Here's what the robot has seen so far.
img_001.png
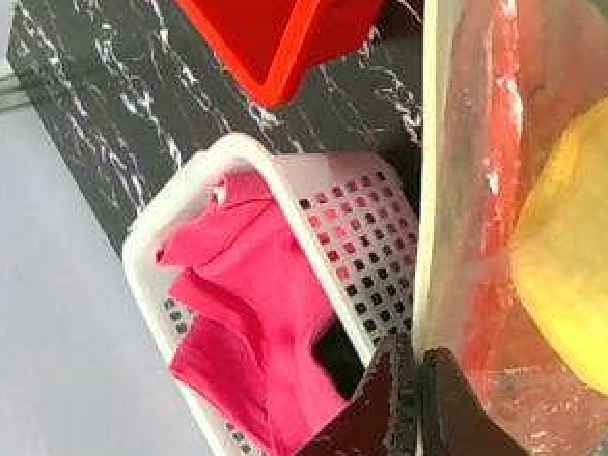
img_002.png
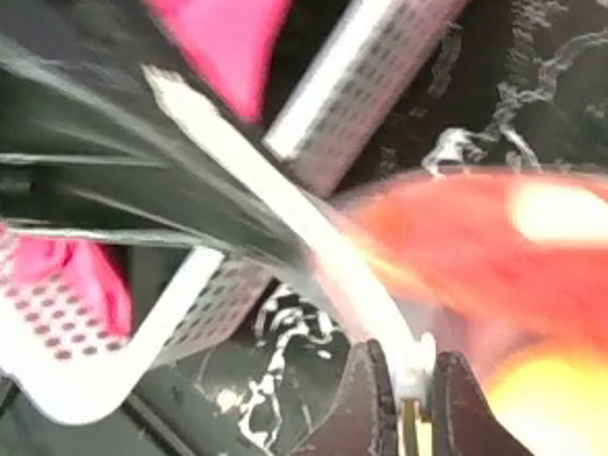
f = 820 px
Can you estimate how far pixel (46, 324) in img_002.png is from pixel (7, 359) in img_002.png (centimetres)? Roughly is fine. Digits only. 3
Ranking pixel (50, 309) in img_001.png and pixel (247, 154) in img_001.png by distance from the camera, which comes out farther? pixel (50, 309) in img_001.png
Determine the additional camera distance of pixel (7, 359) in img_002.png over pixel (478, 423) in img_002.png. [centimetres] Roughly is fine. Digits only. 31
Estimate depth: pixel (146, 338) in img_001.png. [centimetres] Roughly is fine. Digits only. 97
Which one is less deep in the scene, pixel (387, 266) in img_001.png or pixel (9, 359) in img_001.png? pixel (387, 266) in img_001.png
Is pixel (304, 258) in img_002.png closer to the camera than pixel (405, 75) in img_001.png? yes
